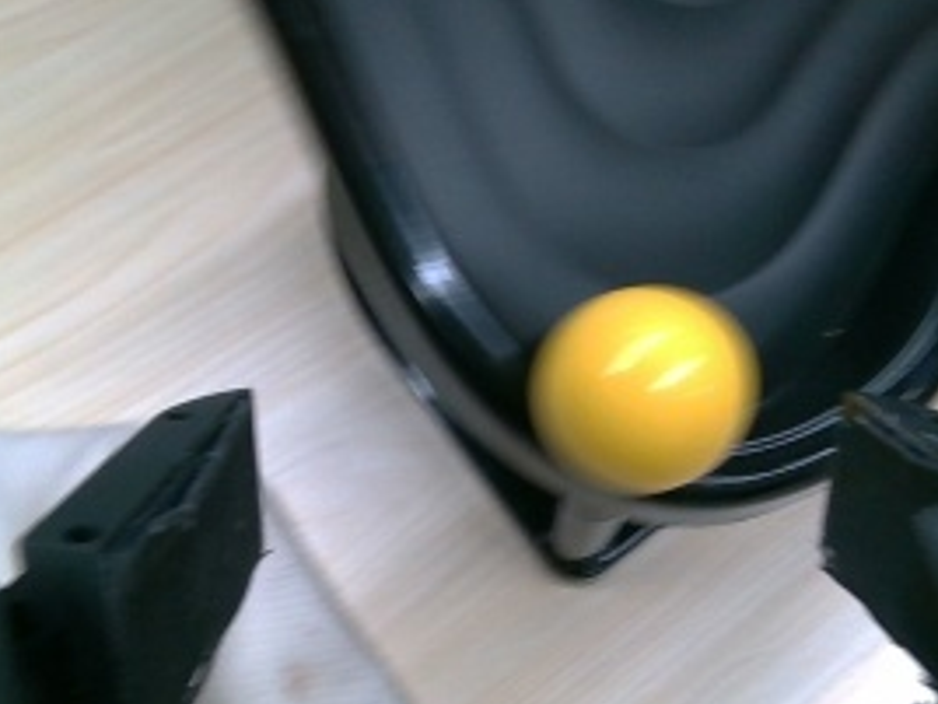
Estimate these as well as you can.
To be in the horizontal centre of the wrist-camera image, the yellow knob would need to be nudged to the left.
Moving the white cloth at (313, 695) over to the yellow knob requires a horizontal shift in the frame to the right.
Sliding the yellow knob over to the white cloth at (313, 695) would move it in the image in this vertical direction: down.
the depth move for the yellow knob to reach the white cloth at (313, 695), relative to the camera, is farther
